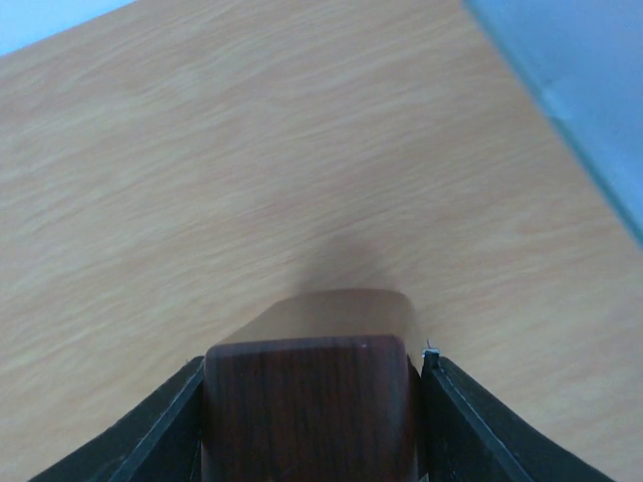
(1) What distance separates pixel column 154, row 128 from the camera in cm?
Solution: 34.0
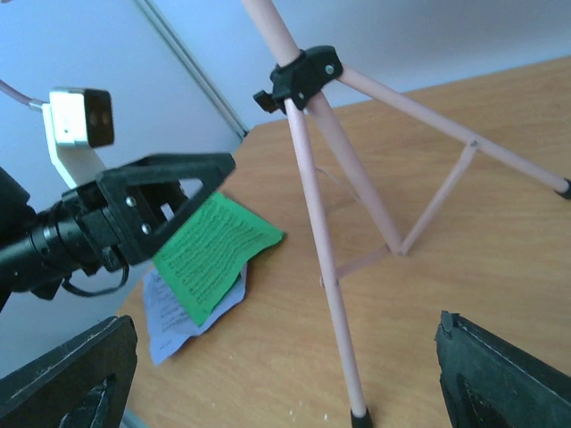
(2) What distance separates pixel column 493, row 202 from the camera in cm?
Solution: 41.9
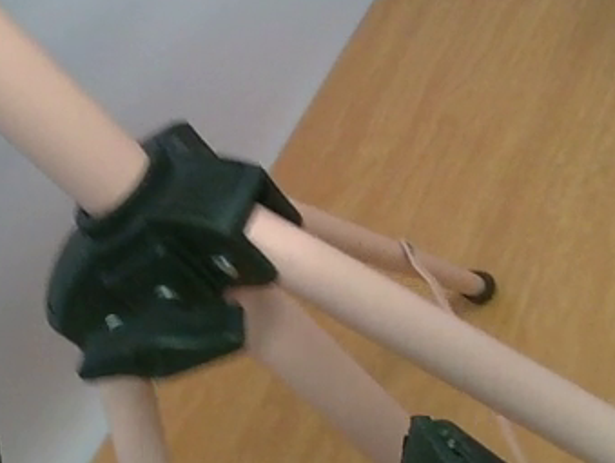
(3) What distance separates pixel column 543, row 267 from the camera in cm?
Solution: 44.6
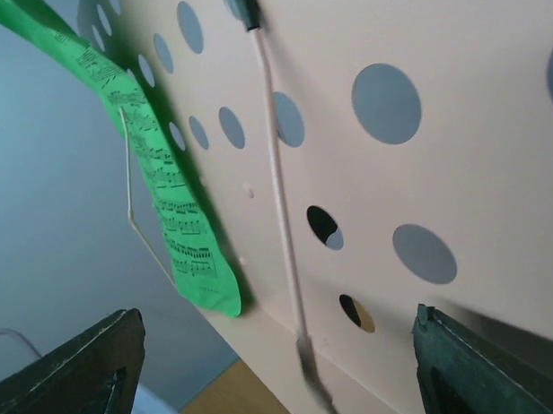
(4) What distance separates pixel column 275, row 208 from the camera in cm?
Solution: 16.1
